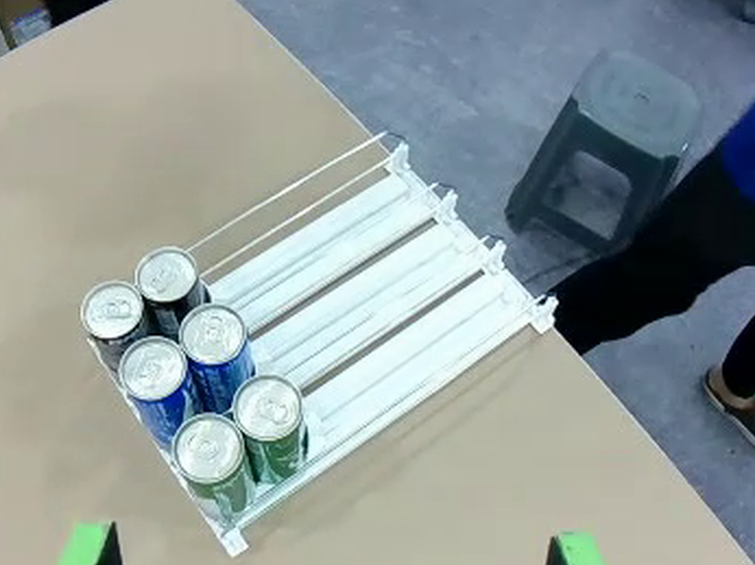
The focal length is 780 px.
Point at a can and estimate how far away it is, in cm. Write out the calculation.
Position in the image: (195, 378)
Opposite edges: (190, 365), (250, 350)
Span in pixels = √((250 - 190)² + (365 - 350)²) = 62 px
Actual span ≈ 4.6 cm
Depth = focal length · actual span / span in pixels = 780 · 4.6 / 62 = 57.9 cm
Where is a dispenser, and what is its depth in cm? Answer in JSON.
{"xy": [376, 299], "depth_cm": 75.8}
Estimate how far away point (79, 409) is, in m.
0.71
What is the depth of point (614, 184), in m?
1.88
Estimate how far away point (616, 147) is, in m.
1.49
